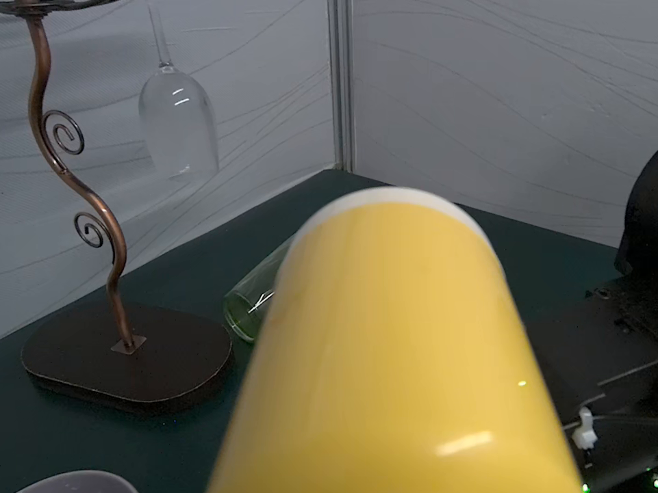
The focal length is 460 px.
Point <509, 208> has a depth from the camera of 77.9 centimeters.
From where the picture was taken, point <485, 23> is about 70.0 centimeters away.
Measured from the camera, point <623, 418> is 14.0 centimeters away.
